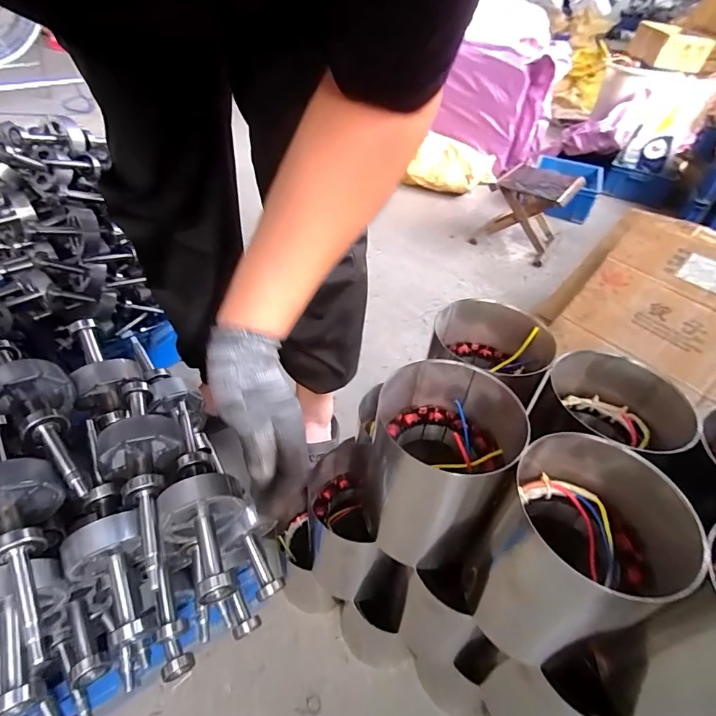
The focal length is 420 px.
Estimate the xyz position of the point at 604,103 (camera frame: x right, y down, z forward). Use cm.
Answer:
(130.2, -134.4, 224.7)

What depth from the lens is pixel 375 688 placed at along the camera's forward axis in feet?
1.941

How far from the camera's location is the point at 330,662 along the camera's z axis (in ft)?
1.996

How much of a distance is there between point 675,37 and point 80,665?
3034 mm

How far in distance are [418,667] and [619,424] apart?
1.477 ft

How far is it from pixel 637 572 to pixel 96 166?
97.5cm

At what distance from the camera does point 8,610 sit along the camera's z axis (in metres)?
0.341

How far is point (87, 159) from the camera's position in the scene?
768 mm

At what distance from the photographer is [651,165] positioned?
1.910m

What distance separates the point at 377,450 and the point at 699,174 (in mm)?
2169

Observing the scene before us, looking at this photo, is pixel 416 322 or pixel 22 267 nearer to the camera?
pixel 22 267

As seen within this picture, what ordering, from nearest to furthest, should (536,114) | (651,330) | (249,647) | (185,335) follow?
1. (249,647)
2. (185,335)
3. (651,330)
4. (536,114)

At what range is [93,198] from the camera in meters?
0.741

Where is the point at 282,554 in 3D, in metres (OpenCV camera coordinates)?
(-0.111, 0.290, 0.627)

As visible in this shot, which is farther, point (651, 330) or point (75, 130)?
point (651, 330)

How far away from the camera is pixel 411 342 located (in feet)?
3.757

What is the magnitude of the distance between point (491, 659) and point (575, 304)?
91.0 cm

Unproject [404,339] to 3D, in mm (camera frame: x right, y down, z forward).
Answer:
(125, -50, 1154)

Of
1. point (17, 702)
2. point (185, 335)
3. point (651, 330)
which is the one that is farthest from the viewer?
point (651, 330)

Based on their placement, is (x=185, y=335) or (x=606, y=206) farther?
(x=606, y=206)

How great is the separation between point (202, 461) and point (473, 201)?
1.806 m

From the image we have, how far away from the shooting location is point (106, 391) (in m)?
0.482

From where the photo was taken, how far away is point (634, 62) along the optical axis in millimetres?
2168
